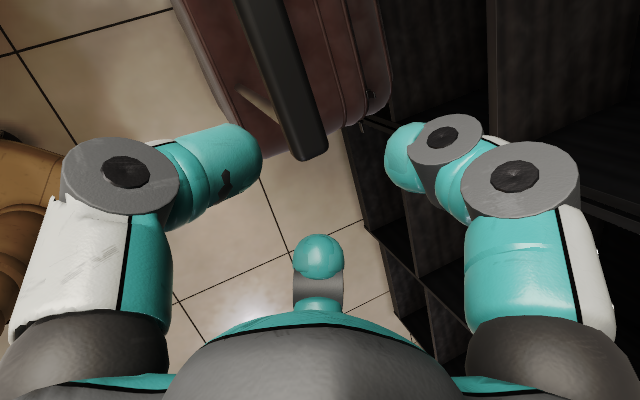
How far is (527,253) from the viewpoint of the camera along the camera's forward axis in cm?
6.1

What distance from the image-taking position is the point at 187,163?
0.281 ft

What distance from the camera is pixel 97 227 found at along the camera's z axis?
6.3cm

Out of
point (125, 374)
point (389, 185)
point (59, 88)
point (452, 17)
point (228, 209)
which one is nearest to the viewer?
point (125, 374)

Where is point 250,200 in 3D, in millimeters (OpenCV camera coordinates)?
(-279, 2, 1355)

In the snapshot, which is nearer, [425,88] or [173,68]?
[425,88]

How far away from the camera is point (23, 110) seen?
1.001 meters

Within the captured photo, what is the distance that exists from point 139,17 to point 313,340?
4.111 feet

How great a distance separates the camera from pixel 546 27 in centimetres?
56.0

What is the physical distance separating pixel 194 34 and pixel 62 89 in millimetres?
770

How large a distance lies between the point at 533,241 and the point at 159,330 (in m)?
0.071

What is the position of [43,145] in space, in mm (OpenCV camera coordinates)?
(-860, -170, 1050)

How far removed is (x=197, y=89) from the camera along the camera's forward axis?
1.138 m

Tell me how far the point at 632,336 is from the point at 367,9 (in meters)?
1.024

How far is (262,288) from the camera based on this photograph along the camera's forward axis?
1.537 m

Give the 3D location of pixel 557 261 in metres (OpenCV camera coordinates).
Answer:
(0.042, 0.011, 0.059)

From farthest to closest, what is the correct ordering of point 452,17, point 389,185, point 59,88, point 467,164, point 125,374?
point 389,185, point 59,88, point 452,17, point 467,164, point 125,374

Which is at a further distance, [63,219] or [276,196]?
[276,196]

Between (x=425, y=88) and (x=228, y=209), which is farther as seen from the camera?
(x=228, y=209)

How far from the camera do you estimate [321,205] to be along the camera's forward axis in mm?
1478

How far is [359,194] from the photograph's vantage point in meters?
1.485

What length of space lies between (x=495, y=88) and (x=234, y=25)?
438 millimetres

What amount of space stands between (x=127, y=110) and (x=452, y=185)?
4.050 ft
